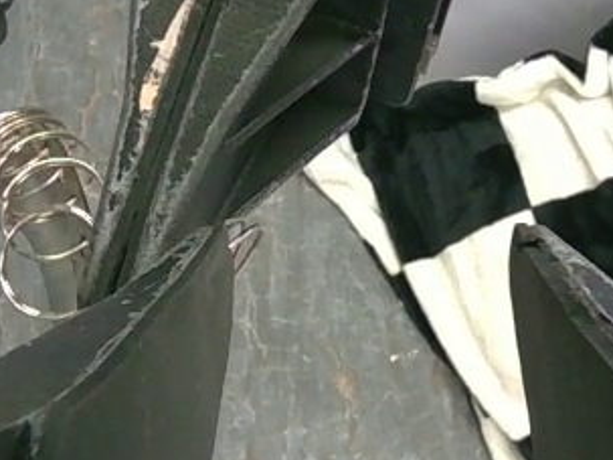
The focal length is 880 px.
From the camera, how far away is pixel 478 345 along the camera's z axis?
2.269 feet

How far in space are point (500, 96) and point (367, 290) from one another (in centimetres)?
18.8

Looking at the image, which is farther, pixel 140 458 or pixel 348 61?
pixel 348 61

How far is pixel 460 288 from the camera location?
68.9 cm

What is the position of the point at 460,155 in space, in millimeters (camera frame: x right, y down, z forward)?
(124, -60, 692)

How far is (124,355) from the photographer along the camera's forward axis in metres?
0.09

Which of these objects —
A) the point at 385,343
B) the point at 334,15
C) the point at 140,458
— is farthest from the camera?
the point at 385,343

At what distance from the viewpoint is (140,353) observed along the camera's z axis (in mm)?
96

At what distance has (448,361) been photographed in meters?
0.73

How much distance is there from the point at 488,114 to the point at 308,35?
0.54 m

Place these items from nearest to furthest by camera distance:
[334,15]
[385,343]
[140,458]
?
[140,458], [334,15], [385,343]

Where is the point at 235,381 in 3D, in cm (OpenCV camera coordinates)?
(-4.6, 10.0, 60.6)

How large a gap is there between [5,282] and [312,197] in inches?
10.51

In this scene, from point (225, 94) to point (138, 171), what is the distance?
0.81 inches

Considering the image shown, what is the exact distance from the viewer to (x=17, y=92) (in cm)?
57.9

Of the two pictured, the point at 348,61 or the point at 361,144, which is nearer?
the point at 348,61

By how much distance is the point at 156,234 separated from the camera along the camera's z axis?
0.16m

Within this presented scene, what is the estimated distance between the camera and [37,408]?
0.256 ft

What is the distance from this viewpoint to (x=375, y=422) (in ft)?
2.18

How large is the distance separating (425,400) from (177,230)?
1.861 feet

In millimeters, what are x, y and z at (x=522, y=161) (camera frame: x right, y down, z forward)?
(167, -53, 660)
